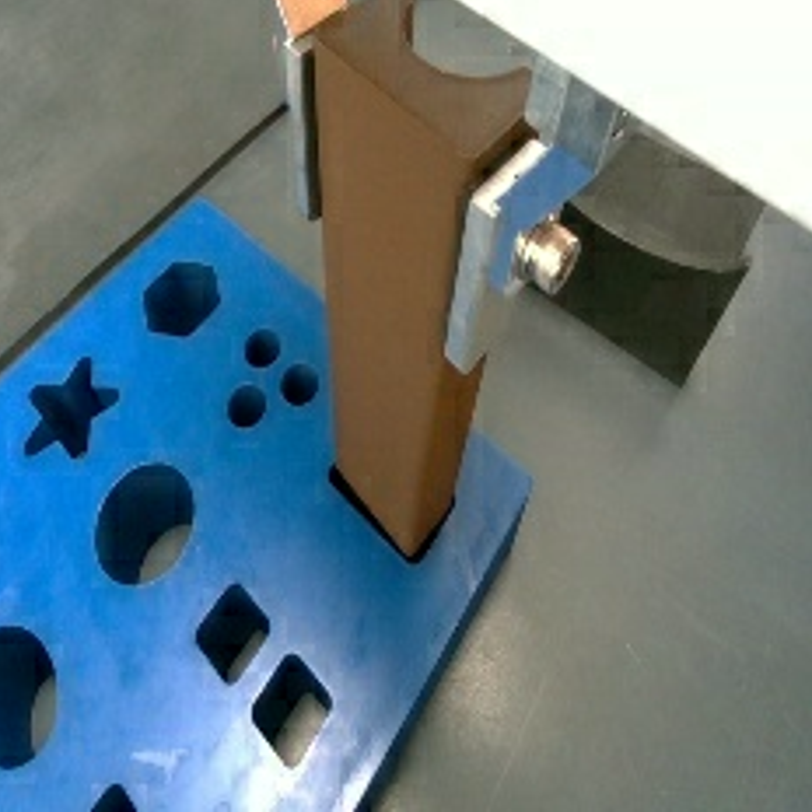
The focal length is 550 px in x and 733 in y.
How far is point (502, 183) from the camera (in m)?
0.105
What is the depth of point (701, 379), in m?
0.317
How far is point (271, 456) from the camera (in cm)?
24.9
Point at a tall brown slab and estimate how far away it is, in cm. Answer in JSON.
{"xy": [407, 145], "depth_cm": 11.7}
